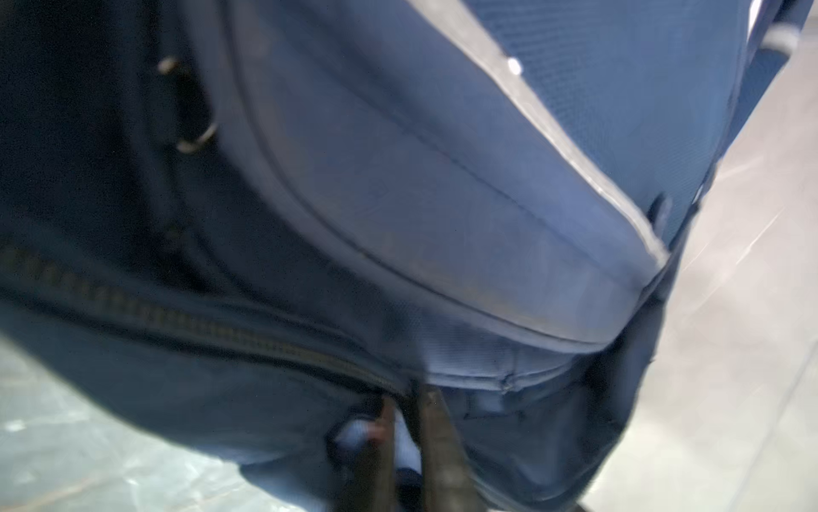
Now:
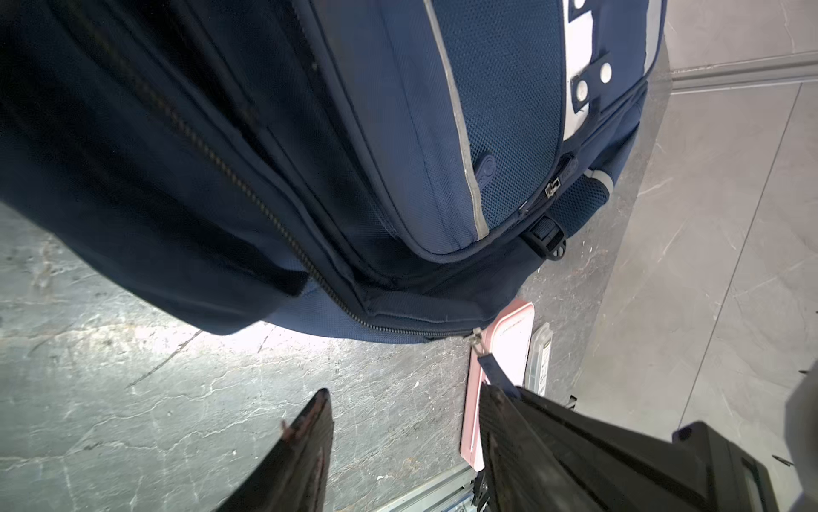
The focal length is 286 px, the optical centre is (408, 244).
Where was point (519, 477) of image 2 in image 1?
on the gripper
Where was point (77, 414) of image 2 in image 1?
out of view
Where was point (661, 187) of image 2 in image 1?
[746, 170]
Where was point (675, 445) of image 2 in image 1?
moved
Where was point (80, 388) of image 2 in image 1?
out of view
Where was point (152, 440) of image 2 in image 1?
out of view
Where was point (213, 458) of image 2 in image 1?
out of view
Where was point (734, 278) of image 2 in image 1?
out of view
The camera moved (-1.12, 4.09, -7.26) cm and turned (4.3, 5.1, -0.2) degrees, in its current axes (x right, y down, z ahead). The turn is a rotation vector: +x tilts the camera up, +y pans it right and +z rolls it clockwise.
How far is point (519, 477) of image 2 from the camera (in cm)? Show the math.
Match in image 1: it moves with the camera, so can't triangulate
Depth by eye ≈ 6.4 cm
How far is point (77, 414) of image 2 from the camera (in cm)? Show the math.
Match in image 1: out of view, so can't triangulate
Depth by eye ≈ 13.0 cm
